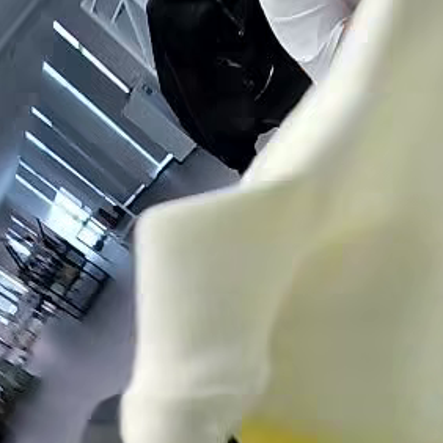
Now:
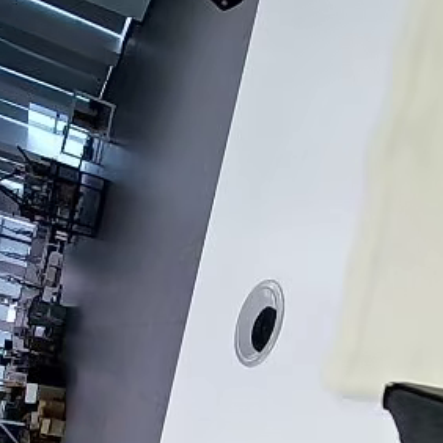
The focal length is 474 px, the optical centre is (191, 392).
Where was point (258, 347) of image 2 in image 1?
out of view
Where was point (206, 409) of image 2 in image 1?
out of view
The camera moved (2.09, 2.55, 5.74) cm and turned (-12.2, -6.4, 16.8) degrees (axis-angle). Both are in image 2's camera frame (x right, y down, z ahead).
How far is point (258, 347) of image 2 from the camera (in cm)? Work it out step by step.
Match in image 1: out of view, so can't triangulate
Depth by eye ≈ 36.8 cm
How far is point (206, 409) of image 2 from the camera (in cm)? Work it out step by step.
Match in image 1: out of view, so can't triangulate
Depth by eye ≈ 44.0 cm
